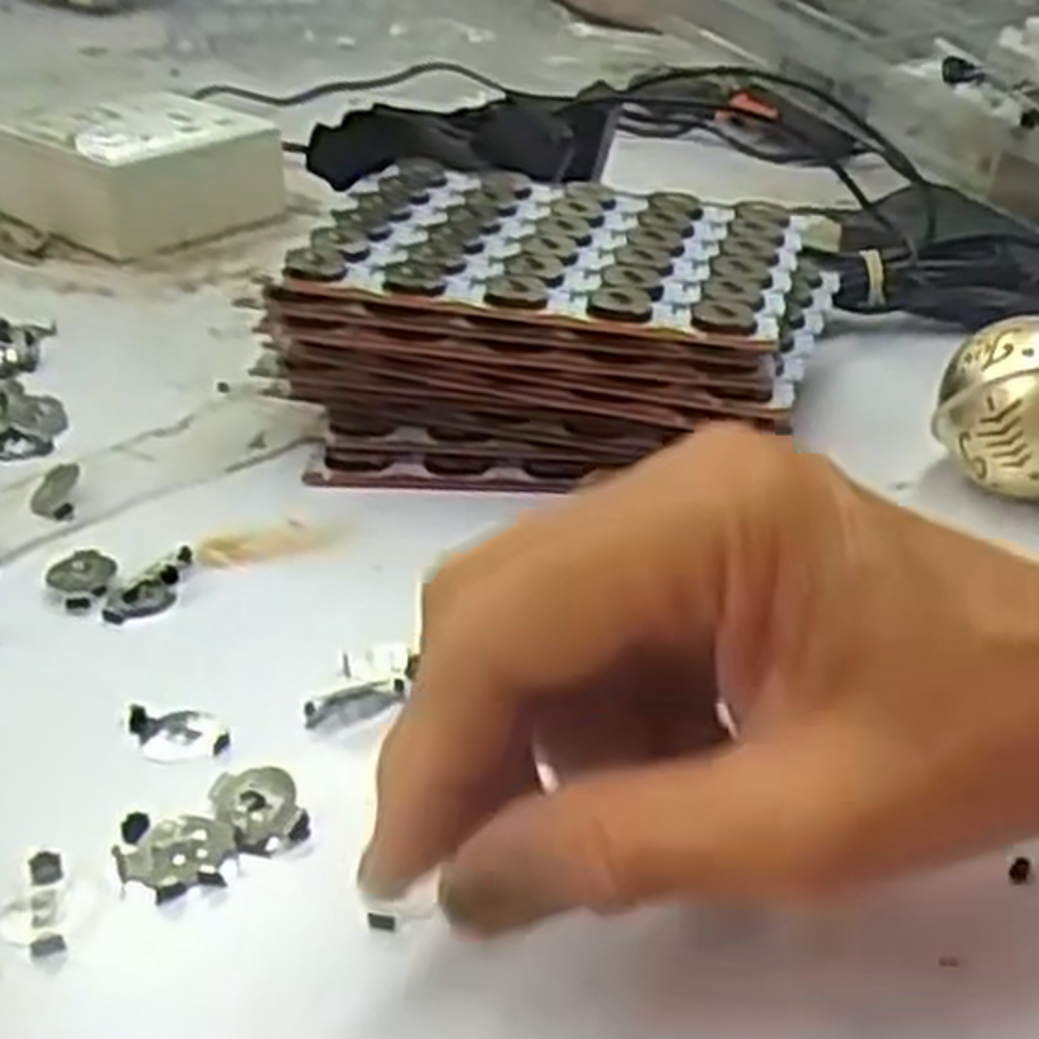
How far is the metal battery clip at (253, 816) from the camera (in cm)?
27.8
